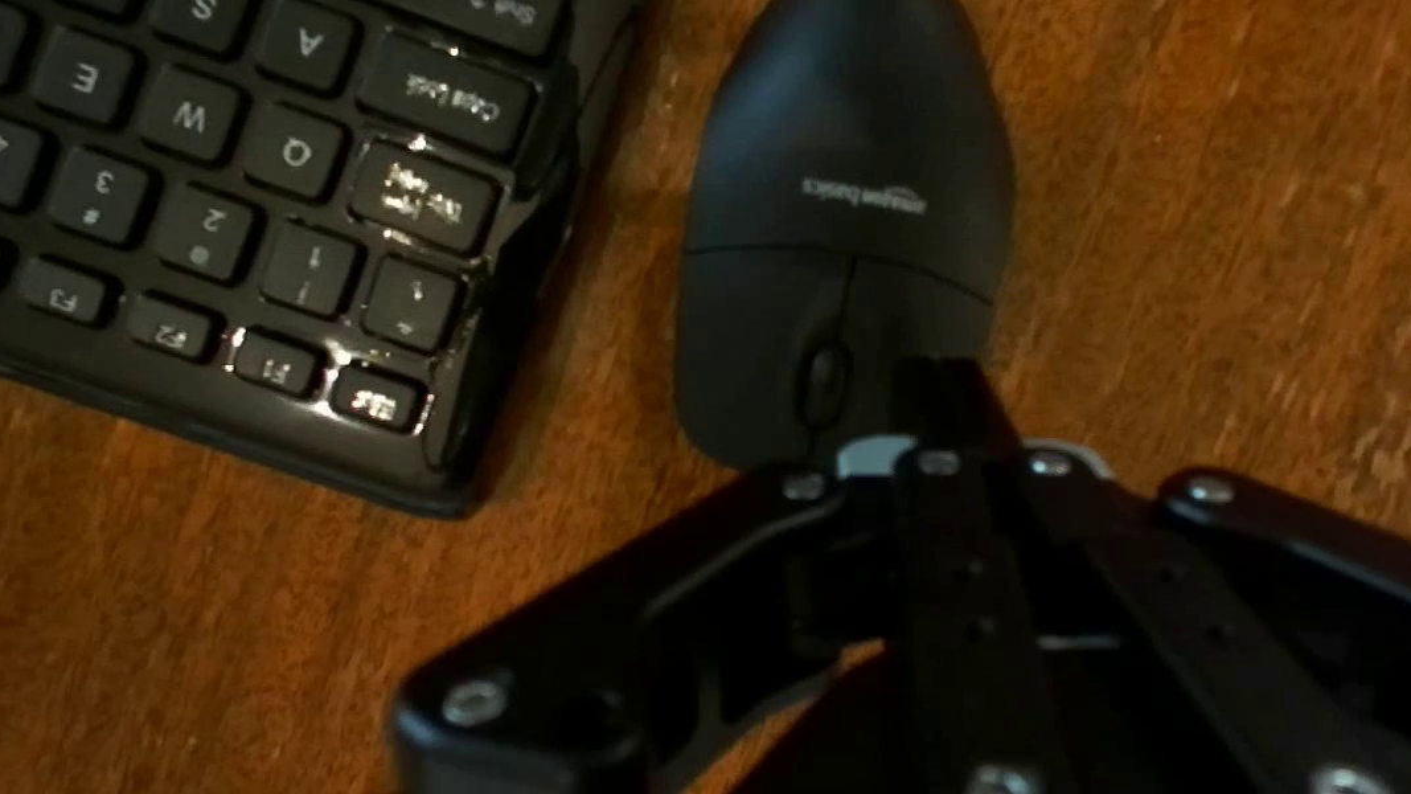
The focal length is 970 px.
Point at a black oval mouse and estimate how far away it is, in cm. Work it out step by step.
Position in the image: (849, 132)
Edges: (690, 198), (1011, 223)
Apparent size = √((1011 − 690)² + (223 − 198)²) = 322 px
Physical size ≈ 5.9 cm
Depth = focal length × physical size ÷ apparent size = 970 × 5.9 ÷ 322 = 17.8 cm
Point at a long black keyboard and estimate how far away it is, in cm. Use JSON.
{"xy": [209, 107], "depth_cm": 17.1}
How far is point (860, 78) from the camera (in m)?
0.171
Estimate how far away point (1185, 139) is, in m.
0.203
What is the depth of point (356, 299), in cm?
17.6
